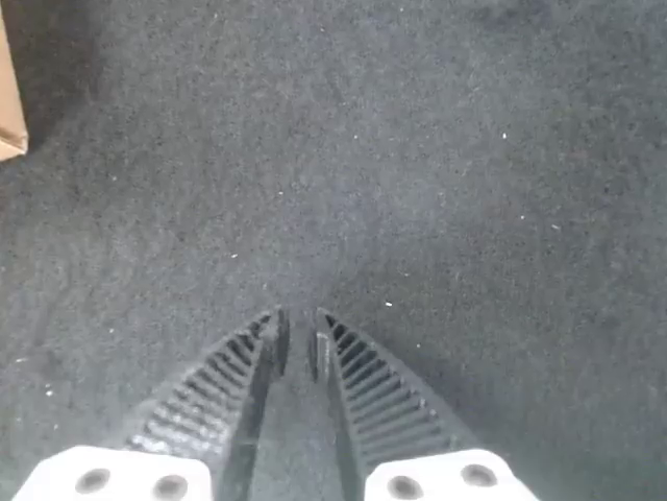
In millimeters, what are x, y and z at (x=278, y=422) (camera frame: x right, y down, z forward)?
(-14, 51, 137)

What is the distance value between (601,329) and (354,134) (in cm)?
9.1

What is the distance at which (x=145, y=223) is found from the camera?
149 mm

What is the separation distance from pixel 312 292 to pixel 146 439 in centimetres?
6.7

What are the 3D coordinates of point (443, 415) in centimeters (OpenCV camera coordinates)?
(2.2, 3.3, 9.0)

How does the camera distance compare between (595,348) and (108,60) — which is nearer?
(595,348)

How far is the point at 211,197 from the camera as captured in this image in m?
0.149

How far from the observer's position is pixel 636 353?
0.436ft

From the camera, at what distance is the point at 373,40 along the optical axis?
0.150 metres

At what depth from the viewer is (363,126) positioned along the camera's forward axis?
149 millimetres

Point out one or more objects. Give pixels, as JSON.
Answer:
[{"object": "box", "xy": [8, 94]}]

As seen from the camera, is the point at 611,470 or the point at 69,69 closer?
the point at 611,470

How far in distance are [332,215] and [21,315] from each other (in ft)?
0.337

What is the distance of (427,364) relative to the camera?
0.134 m

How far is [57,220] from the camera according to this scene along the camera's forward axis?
151mm

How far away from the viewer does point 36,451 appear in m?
0.145

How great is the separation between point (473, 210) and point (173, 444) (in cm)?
10.5
